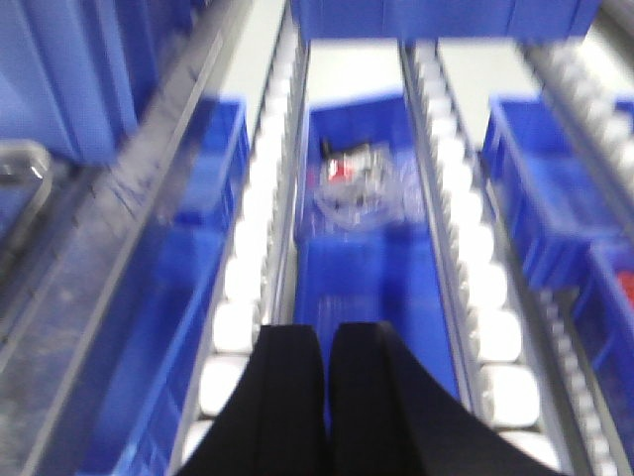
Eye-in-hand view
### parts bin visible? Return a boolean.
true

